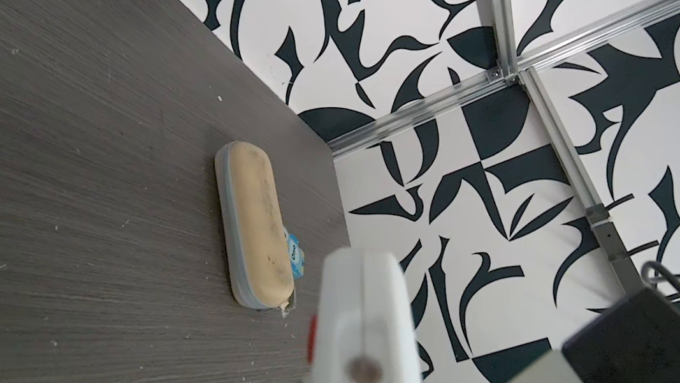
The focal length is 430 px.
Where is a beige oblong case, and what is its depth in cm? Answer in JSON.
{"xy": [253, 223], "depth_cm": 45.8}
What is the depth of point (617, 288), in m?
0.716
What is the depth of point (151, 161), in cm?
40.1
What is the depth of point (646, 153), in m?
0.772
